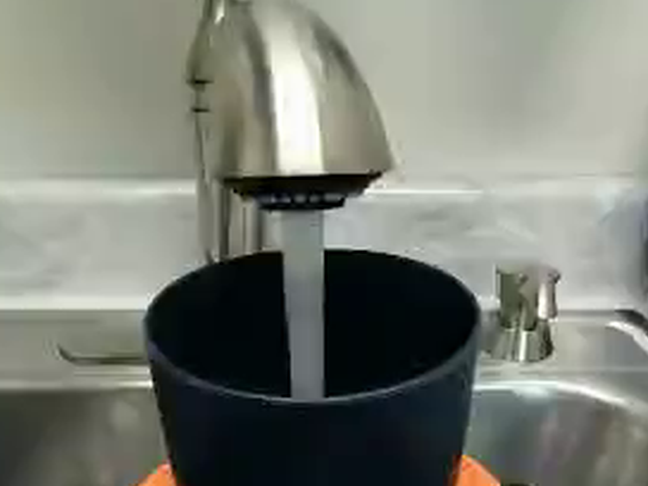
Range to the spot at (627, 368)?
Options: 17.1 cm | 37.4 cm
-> 37.4 cm
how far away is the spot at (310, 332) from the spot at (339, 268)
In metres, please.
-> 0.023 m.
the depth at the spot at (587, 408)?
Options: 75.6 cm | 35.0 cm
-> 35.0 cm
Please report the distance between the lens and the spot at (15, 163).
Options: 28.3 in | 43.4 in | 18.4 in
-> 18.4 in
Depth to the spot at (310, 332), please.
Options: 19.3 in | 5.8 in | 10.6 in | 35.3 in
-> 5.8 in
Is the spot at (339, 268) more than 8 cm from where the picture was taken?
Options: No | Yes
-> Yes
